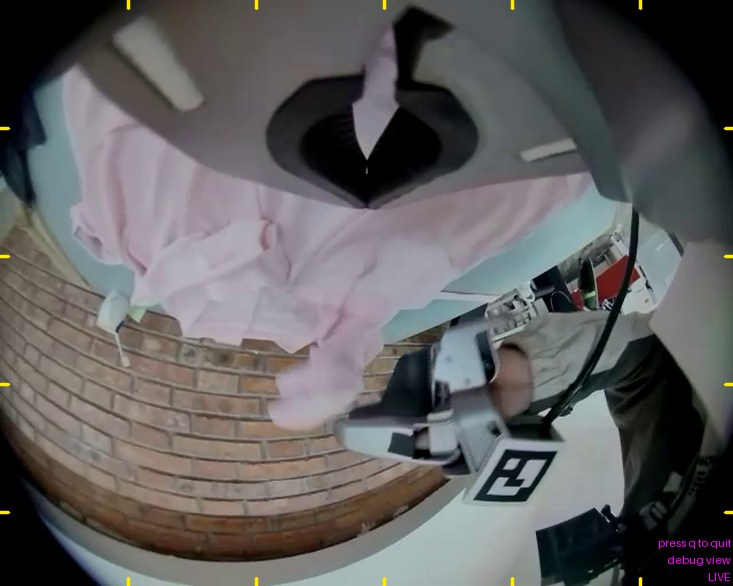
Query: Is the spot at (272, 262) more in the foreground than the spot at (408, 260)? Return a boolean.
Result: true
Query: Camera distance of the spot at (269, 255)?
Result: about 175 mm
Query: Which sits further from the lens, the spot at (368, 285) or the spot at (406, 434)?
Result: the spot at (368, 285)
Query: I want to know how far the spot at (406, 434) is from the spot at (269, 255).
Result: about 213 mm
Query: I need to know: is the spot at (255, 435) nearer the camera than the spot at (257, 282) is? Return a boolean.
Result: false
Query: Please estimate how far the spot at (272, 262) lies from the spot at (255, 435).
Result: about 462 mm
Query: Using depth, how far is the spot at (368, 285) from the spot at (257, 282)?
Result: about 155 mm
